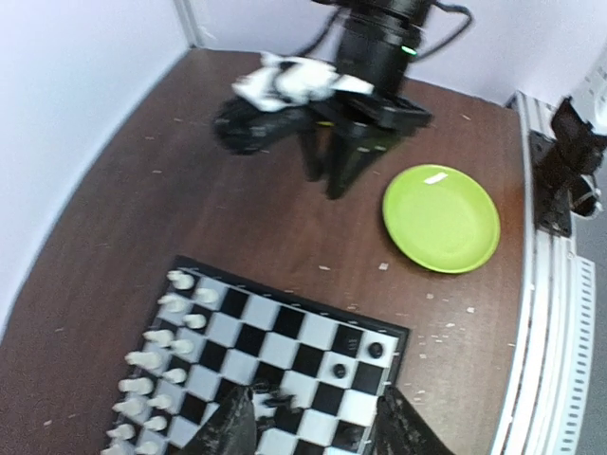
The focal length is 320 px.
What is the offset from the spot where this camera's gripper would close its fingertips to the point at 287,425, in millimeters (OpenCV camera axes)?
(-25, 134, 186)

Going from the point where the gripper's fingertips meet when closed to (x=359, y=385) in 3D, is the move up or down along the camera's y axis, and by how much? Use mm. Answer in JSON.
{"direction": "down", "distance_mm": 96}

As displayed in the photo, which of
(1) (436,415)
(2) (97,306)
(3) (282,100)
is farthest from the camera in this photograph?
(2) (97,306)

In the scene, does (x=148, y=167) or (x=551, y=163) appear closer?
(x=551, y=163)

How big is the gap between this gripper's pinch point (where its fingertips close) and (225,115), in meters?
0.154

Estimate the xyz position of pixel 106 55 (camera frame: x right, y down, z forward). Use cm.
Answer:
(-38.3, -33.7, 44.6)

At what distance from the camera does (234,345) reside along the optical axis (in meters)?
0.317

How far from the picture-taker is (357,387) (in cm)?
29.3

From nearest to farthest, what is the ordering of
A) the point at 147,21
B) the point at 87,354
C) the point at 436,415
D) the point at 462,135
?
1. the point at 436,415
2. the point at 87,354
3. the point at 462,135
4. the point at 147,21

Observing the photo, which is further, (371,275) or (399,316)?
(371,275)

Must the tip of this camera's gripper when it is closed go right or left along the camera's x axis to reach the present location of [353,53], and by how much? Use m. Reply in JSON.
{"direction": "right", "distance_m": 0.026}

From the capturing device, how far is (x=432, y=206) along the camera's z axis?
390mm

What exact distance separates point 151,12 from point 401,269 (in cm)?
68.2

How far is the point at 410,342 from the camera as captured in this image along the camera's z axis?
32.5 centimetres

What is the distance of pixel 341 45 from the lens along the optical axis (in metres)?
0.194

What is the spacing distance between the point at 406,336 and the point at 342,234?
14.3 cm

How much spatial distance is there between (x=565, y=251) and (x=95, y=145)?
0.804m

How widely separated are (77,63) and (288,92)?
19.99 inches

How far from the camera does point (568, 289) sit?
0.330m

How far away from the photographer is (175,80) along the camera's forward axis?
1.815 feet

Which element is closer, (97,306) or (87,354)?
(87,354)

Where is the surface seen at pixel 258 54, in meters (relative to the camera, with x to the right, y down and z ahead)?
(-0.108, -0.367, 0.569)

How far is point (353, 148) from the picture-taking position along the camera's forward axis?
0.706ft

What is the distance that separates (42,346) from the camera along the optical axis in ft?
1.090

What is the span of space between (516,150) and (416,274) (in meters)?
0.289

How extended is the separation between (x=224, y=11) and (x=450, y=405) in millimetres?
809

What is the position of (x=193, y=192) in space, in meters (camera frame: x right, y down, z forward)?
(-0.167, -0.061, 0.425)
